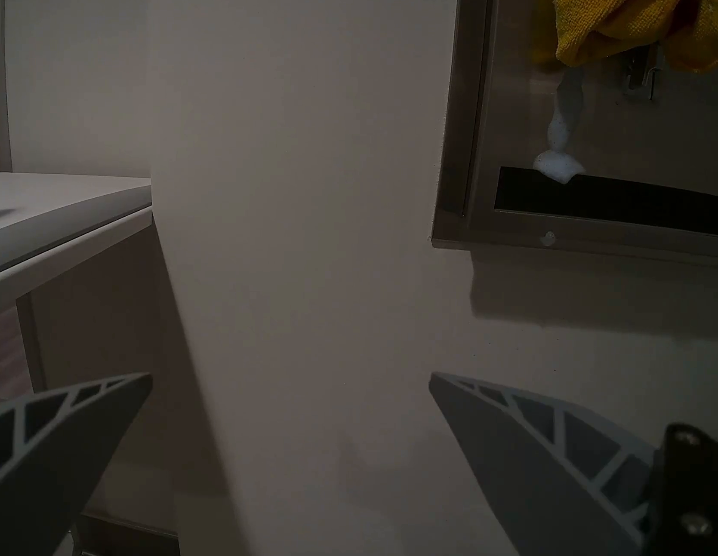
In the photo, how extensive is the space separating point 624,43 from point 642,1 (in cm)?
3.7

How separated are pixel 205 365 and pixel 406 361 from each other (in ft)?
0.732

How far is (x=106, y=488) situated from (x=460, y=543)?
32.59 inches

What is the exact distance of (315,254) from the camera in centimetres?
41.2

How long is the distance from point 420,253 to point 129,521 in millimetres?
1013

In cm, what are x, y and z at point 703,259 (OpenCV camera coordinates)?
(31.9, -1.5, 37.2)

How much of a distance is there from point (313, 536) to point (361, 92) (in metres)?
0.536

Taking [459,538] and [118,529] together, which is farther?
[118,529]

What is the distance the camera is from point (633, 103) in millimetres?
319

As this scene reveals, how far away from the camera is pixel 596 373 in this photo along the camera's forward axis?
454mm

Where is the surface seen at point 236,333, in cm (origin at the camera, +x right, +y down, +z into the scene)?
(-13.0, 6.2, 44.2)

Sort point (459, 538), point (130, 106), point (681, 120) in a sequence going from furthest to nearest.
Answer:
1. point (130, 106)
2. point (459, 538)
3. point (681, 120)

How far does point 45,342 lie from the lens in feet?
2.499

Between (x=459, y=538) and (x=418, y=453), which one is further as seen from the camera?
(x=459, y=538)

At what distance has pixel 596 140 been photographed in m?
0.329

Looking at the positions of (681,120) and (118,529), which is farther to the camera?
(118,529)

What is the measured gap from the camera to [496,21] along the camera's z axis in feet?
0.993

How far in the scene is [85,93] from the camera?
59.5cm

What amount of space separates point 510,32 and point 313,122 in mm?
174

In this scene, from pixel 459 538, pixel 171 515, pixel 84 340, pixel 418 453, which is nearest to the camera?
pixel 418 453

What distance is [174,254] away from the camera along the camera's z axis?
0.415m

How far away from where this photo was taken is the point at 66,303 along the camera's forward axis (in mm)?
727

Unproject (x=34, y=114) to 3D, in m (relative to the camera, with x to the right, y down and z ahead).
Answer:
(-0.563, -0.290, 0.608)
